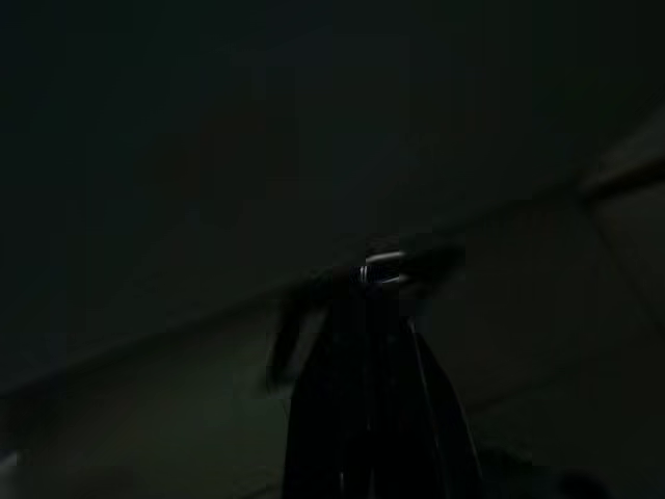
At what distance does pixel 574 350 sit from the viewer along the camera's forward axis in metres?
0.68

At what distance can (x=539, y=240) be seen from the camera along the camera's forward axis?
0.72 meters

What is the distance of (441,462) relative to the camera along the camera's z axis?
63mm

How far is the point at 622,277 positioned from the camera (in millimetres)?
712

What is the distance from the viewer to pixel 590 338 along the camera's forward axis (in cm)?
69.0

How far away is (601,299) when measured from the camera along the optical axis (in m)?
0.71

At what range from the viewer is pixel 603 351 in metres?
0.69

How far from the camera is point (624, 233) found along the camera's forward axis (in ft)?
2.37

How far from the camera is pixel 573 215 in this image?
2.389 feet
